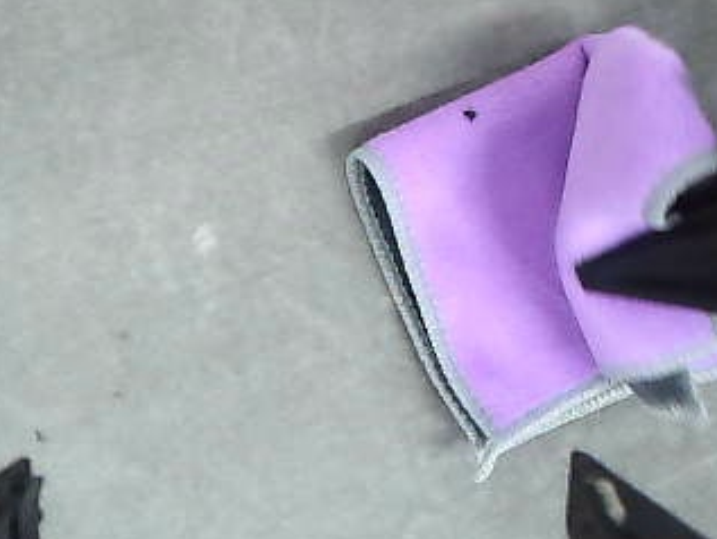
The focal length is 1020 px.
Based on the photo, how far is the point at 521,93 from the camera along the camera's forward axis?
36.8 centimetres

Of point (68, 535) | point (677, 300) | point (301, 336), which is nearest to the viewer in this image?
point (677, 300)

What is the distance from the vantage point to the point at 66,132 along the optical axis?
1.147ft

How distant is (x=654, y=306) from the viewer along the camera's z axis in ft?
1.085

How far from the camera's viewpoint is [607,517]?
111mm

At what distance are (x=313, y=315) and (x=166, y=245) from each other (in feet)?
0.190

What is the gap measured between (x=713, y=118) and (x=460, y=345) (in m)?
0.141

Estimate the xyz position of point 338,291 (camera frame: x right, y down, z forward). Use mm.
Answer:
(-7, 8, 371)

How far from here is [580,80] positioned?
37.4 centimetres

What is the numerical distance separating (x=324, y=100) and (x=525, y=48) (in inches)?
3.21

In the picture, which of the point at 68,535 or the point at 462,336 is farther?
the point at 462,336

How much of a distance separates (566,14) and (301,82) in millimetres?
108

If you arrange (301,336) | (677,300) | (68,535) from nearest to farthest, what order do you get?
(677,300)
(68,535)
(301,336)

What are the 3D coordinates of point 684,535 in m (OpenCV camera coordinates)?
(0.033, 0.027, 0.108)

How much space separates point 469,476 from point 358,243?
0.309 feet

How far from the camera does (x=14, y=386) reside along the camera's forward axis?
341mm

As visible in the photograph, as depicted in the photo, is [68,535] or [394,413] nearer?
[68,535]

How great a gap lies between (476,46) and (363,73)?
4.5cm

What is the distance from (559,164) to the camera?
368mm

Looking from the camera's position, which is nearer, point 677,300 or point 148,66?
point 677,300

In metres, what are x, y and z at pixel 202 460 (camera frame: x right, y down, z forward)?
(-0.054, 0.066, 0.356)

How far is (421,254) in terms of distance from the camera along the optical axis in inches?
14.07

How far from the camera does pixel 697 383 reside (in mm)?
403
